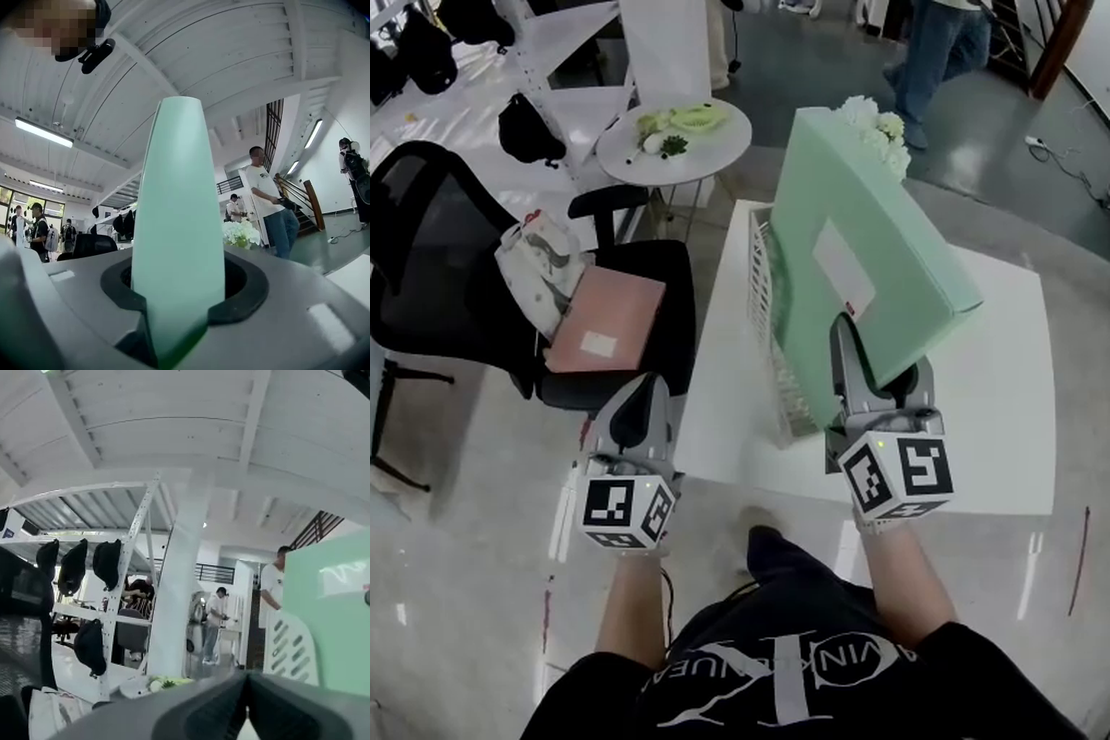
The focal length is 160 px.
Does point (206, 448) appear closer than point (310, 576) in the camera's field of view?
No

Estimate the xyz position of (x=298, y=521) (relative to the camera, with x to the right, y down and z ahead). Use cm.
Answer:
(476.6, -172.3, 611.1)

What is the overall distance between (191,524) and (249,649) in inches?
95.22

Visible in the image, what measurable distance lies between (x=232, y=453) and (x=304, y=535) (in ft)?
10.997

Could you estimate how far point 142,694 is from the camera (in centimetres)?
64.3

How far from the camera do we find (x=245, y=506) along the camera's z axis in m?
6.829

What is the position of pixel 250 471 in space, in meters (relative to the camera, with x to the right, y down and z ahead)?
(0.672, -0.972, 1.732)

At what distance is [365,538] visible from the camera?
17.0 cm

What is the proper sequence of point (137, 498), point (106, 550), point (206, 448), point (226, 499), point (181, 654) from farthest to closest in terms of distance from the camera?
1. point (226, 499)
2. point (206, 448)
3. point (137, 498)
4. point (181, 654)
5. point (106, 550)

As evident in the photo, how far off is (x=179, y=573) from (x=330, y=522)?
3352 millimetres

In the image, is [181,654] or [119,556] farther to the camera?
[181,654]

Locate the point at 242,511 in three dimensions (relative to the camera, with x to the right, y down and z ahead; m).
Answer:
(2.457, -2.028, 7.094)

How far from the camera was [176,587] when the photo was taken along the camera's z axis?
1269 mm

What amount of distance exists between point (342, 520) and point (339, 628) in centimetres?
340.0

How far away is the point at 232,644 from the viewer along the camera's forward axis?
319.5cm

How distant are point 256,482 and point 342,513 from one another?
3.994 ft

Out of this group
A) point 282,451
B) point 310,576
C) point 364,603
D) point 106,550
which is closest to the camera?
point 364,603

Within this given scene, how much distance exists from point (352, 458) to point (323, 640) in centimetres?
217.7

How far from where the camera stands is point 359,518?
1417 mm

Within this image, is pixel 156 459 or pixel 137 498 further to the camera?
pixel 156 459

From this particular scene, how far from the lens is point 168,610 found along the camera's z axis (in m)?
1.207

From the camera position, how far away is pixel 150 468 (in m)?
1.944

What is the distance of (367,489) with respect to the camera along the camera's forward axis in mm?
1258
